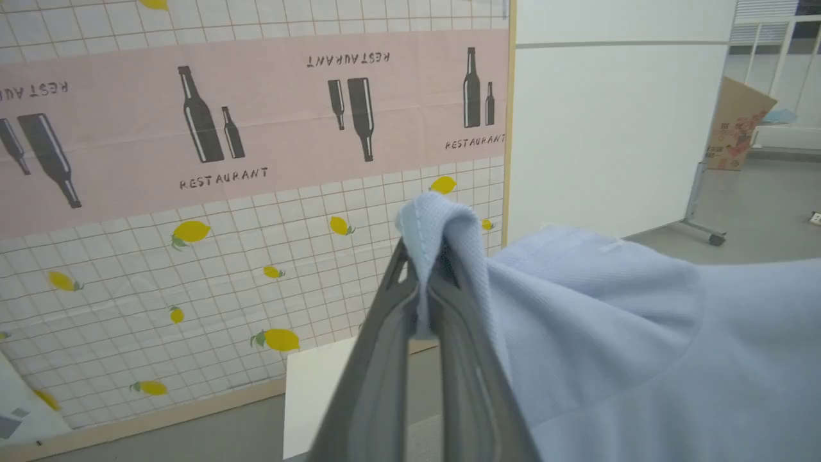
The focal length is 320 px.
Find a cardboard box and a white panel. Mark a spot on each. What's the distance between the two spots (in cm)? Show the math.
Cardboard box: at (737, 126), depth ≈ 183.1 cm
White panel: at (616, 128), depth ≈ 112.1 cm
Difference across the image ≈ 129.4 cm
Depth difference = 183.1 - 112.1 = 71.0 cm
Straight-line distance = √(difference across the image² + depth difference²) = √(129.4² + 71.0²) = 147.6 cm
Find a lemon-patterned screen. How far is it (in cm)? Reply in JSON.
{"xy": [211, 270], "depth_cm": 69.1}
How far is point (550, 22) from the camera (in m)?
0.901
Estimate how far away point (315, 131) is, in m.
0.654
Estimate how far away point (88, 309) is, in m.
0.638
